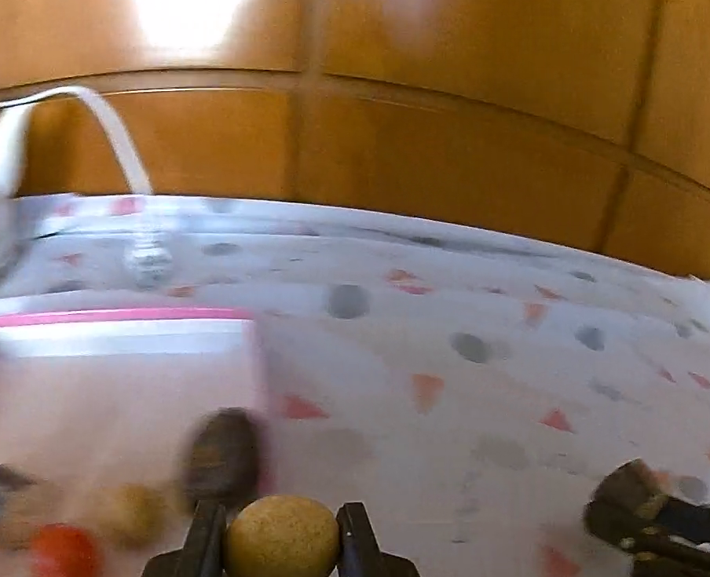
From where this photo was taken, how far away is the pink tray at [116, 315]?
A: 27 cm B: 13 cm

A

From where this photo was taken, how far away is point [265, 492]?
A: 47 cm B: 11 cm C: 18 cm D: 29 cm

C

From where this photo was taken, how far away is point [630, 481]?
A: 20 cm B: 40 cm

A

